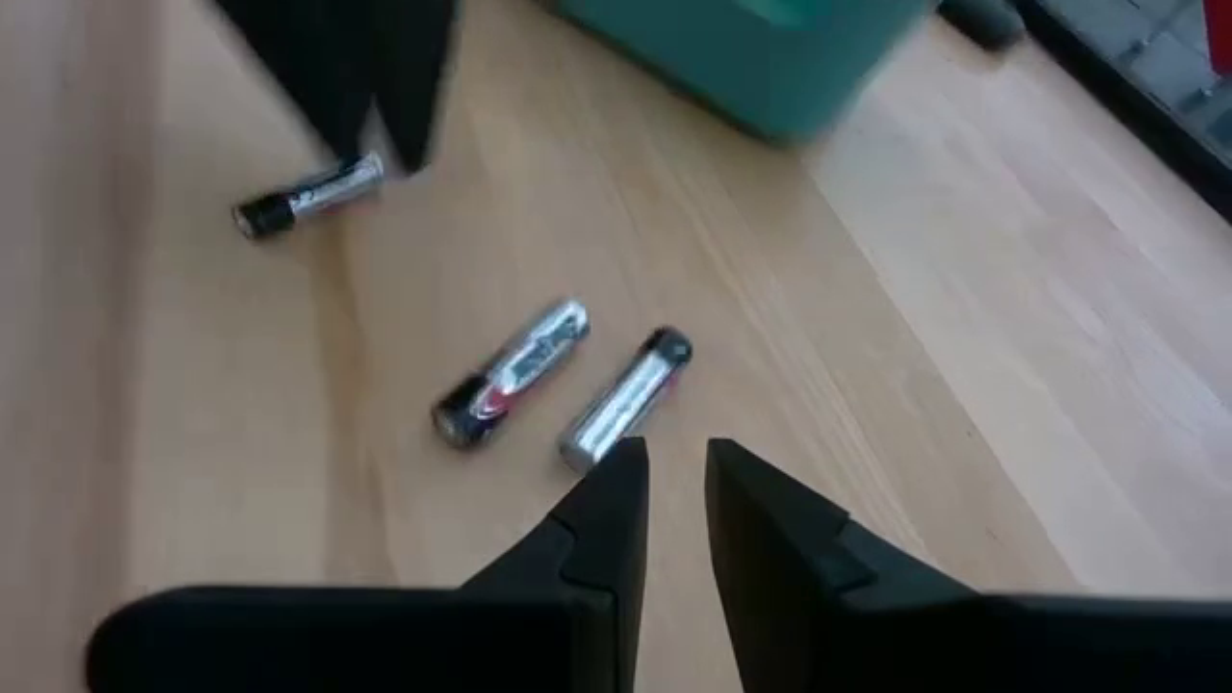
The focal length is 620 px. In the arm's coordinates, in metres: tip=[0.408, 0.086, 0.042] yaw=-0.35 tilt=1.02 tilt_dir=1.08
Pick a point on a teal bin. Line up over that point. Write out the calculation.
Teal bin: at (776, 58)
Going straight down, the gripper lands at: (615, 554)
Offset right in the image ≈ 0.051 m
Offset up in the image ≈ 0.181 m
Image right, in the arm's axes = (cos(yaw), sin(yaw)) = (cos(-0.35), sin(-0.35)) = (0.939, -0.343)
Image up, in the arm's axes = (-sin(yaw), cos(yaw)) = (0.343, 0.939)
Move = offset right × image right + offset up × image up = 0.051 × (0.939, -0.343) + 0.181 × (0.343, 0.939) = (0.110, 0.152) m
New position = tip + move = (0.408, 0.086) + (0.110, 0.152) = (0.518, 0.238) m
Distance to move = √(0.110² + 0.152²) = 0.188 m
Lined up before moving (within 0.02 m)? 0.188 ≥ 0.02, so no
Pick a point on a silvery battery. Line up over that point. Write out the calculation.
Silvery battery: at (266, 214)
Going straight down, the gripper lands at: (615, 554)
Offset right in the image ≈ -0.103 m
Offset up in the image ≈ 0.082 m
Image right, in the arm's axes = (cos(yaw), sin(yaw)) = (cos(-0.35), sin(-0.35)) = (0.939, -0.343)
Image up, in the arm's axes = (-sin(yaw), cos(yaw)) = (0.343, 0.939)
Move = offset right × image right + offset up × image up = -0.103 × (0.939, -0.343) + 0.082 × (0.343, 0.939) = (-0.069, 0.112) m
New position = tip + move = (0.408, 0.086) + (-0.069, 0.112) = (0.339, 0.198) m
Distance to move = √((-0.069)² + 0.112²) = 0.132 m
Lined up before moving (within 0.02 m)? 0.132 ≥ 0.02, so no
